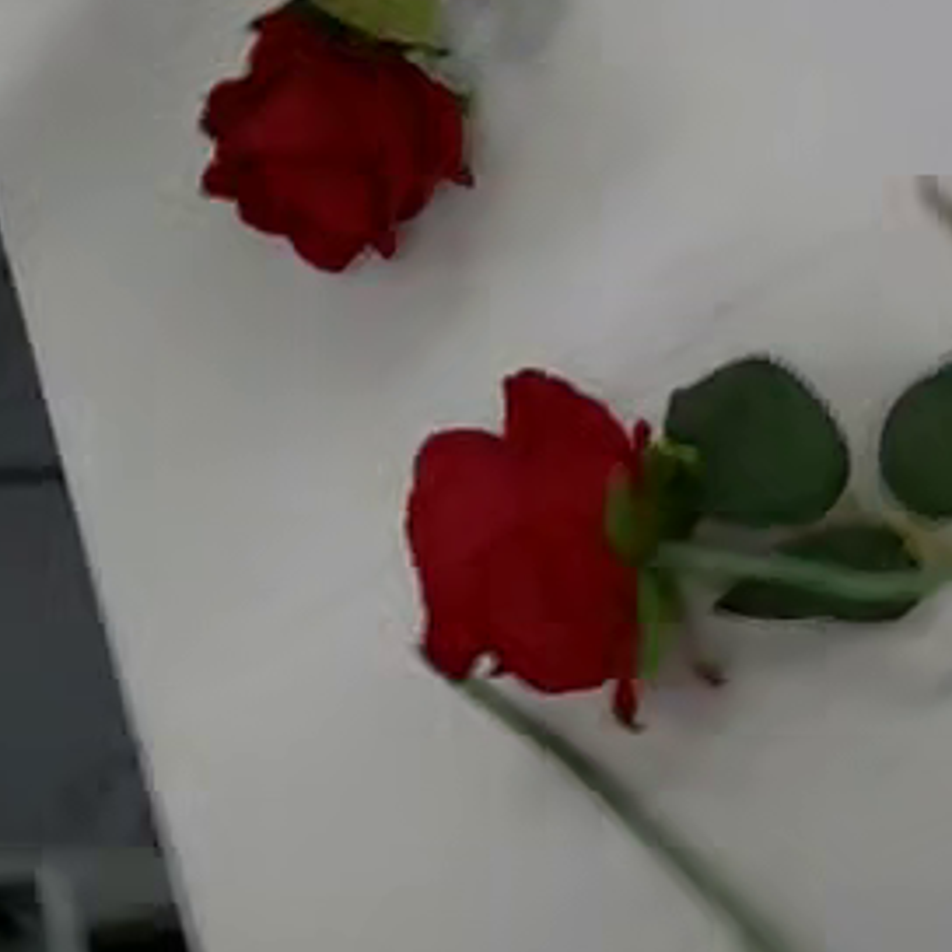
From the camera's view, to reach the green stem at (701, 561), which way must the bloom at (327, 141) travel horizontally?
Right.
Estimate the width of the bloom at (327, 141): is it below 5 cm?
No.
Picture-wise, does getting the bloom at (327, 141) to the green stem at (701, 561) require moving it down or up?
Down.
